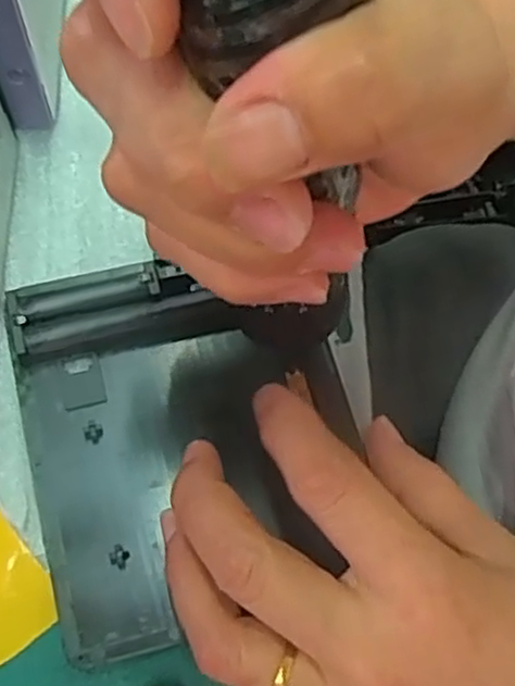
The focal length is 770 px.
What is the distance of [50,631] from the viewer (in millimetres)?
241

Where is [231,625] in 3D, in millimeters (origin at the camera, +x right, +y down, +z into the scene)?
(-7, 78, 209)

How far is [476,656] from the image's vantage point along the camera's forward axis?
0.189 meters

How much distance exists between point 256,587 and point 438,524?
0.218 ft

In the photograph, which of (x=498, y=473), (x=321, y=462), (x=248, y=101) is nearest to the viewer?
(x=248, y=101)

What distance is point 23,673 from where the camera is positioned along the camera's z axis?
237 millimetres

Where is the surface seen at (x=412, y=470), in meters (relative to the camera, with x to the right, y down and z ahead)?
(0.051, 0.042, 0.252)

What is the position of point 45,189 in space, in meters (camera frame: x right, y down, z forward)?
(-0.082, -0.059, 0.300)

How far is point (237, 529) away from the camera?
0.210 metres

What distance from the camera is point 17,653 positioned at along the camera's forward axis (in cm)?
23.8

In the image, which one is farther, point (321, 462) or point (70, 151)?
point (70, 151)

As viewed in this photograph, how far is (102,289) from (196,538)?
103 mm

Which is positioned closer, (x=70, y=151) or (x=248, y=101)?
(x=248, y=101)

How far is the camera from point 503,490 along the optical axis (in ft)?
1.101

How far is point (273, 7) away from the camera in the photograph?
124 millimetres

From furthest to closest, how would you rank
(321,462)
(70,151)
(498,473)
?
(498,473)
(70,151)
(321,462)

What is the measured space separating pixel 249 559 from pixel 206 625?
0.082 ft

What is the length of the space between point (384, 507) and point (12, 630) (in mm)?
127

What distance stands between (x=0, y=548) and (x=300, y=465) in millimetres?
108

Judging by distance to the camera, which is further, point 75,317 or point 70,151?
point 70,151

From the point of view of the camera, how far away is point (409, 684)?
189mm

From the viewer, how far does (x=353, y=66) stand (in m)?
0.126

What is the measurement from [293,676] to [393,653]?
0.031m
